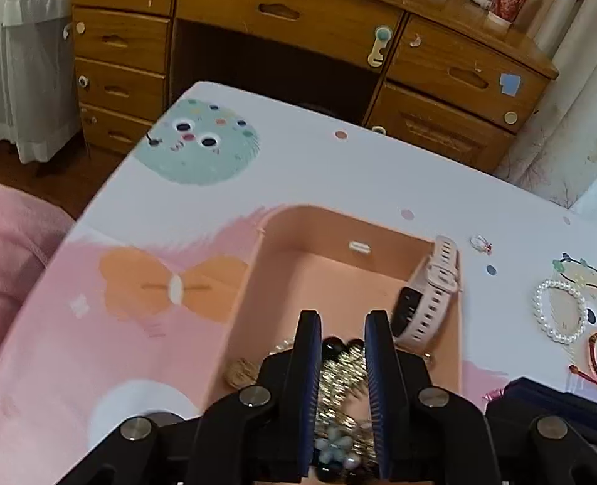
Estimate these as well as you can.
Could you work out the distance between the surface at (x=408, y=311) and the surface at (x=81, y=294)?
=> The estimated distance from the surface at (x=81, y=294) to the surface at (x=408, y=311) is 21.9 cm.
Could you work out the distance between the surface at (x=278, y=22) and the surface at (x=493, y=325)?
=> The estimated distance from the surface at (x=493, y=325) to the surface at (x=278, y=22) is 70.5 cm.
Could you work out the distance between the surface at (x=397, y=288) and the surface at (x=362, y=423)?
=> The estimated distance from the surface at (x=362, y=423) to the surface at (x=397, y=288) is 10.7 cm.
At what distance from the camera does the surface at (x=408, y=311) appear?
=> The camera is separated from the surface at (x=408, y=311) by 25.2 cm.
distance camera the surface at (x=493, y=325)
=> Along the camera's viewing axis, the surface at (x=493, y=325) is 27.2 cm out.
Taking the surface at (x=362, y=423) as the reference, how far behind it is the surface at (x=278, y=22) in depth?
=> Seen from the camera, the surface at (x=278, y=22) lies further off than the surface at (x=362, y=423) by about 50.2 cm.
